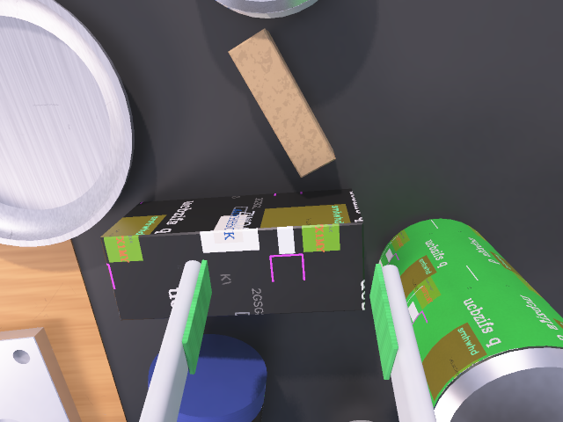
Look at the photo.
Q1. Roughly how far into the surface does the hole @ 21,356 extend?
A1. 5 millimeters

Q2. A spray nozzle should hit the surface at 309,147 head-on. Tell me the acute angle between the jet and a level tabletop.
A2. 90°

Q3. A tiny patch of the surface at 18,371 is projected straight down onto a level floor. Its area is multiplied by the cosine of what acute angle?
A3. 0°

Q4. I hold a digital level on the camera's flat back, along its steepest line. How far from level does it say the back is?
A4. 20°

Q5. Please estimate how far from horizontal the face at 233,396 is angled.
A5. 90°

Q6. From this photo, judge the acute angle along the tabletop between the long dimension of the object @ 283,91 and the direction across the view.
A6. 60°

